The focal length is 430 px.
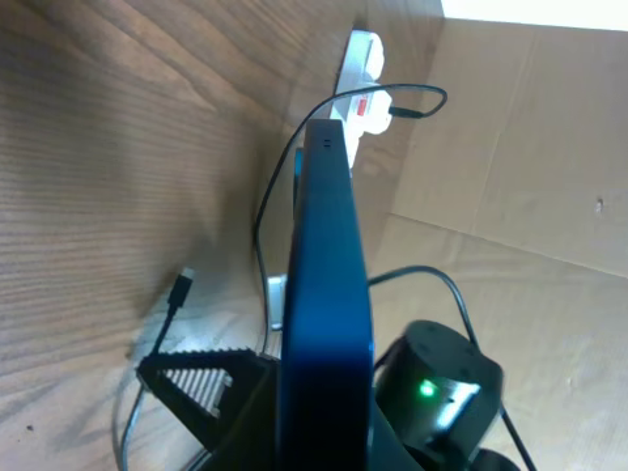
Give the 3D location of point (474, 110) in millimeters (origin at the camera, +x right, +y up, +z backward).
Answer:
(315, 245, -831)

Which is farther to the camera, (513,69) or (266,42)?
(513,69)

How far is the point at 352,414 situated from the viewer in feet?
0.20

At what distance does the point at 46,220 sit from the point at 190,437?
0.945ft

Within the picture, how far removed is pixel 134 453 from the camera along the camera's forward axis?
0.34 metres

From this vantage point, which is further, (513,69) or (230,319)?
(513,69)

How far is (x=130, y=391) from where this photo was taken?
1.018 feet

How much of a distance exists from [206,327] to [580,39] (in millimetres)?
813

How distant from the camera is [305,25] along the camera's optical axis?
379 mm

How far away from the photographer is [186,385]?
11.24 inches

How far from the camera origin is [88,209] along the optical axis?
0.23 m

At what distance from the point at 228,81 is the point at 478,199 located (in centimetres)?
64.8

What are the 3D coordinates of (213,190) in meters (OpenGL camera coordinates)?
(-0.078, 0.035, -0.330)

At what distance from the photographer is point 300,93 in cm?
40.9

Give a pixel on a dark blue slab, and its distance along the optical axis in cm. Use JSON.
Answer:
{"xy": [325, 288], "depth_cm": 7.1}

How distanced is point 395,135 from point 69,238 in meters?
0.64

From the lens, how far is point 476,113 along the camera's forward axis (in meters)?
0.83

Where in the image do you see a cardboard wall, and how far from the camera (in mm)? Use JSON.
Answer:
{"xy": [573, 172], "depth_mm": 759}

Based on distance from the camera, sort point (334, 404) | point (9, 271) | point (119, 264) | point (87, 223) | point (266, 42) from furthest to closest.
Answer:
point (266, 42)
point (119, 264)
point (87, 223)
point (9, 271)
point (334, 404)
